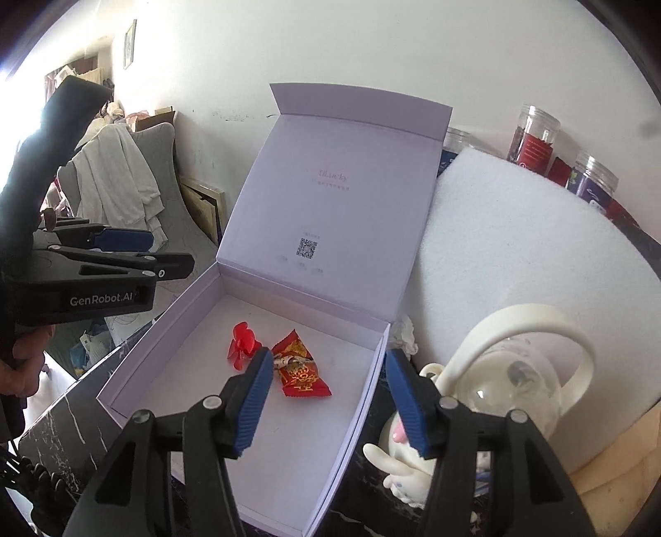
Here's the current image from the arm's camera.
Q1. From the camera, how far is the white foam block near <517, 248>, in centimetres? Return JSON.
A1. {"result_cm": 16.1}

Q2. How much greater is the camera distance to point <184, 207> than to the white teapot-shaped ornament near <517, 371>, in centimetres? Return JSON.
A2. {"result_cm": 67.2}

Q3. Check if point <381, 172> is closer to camera than point <367, 429>. Return JSON.
A3. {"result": false}

Q4. How far is the red candy wrapper near <300, 367> from me, looking through this camera, in centimetres? Return JSON.
A4. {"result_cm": 23.7}

Q5. What's the distance to point <343, 448> from the camera position, in centimetres? Return JSON.
A5. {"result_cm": 18.9}

Q6. Camera-to-point <405, 255> range, in centimetres? Return JSON.
A6. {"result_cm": 25.1}

Q7. Please report the distance between the lens and point <181, 438>. Give it in centimetres. Return JSON.
A7. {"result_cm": 6.2}

Q8. Looking at this photo, what's the depth of point <494, 98>, in centimetres? Return JSON.
A8. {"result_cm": 23.0}

